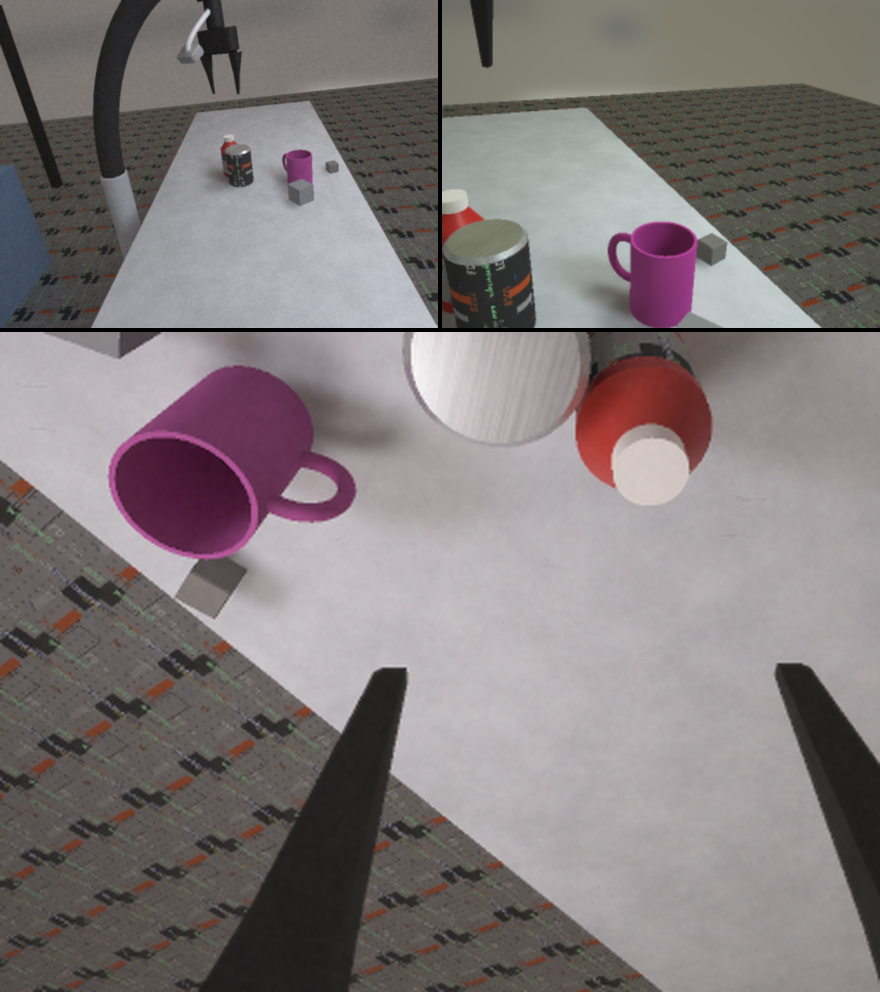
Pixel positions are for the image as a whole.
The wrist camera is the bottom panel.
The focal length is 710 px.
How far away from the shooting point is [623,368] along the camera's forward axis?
0.276m

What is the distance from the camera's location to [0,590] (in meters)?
1.764

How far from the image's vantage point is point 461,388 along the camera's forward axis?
0.885 feet

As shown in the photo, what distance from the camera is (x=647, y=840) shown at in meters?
0.630

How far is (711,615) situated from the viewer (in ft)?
1.499

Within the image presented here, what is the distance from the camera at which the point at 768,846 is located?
614 mm

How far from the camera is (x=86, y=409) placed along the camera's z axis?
1.409 feet

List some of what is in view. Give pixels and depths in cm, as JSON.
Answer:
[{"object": "mug", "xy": [201, 488], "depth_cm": 41.2}, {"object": "can", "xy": [500, 335], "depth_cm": 25.3}, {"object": "block", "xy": [210, 584], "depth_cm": 46.8}, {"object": "bottle", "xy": [641, 409], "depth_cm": 26.7}]
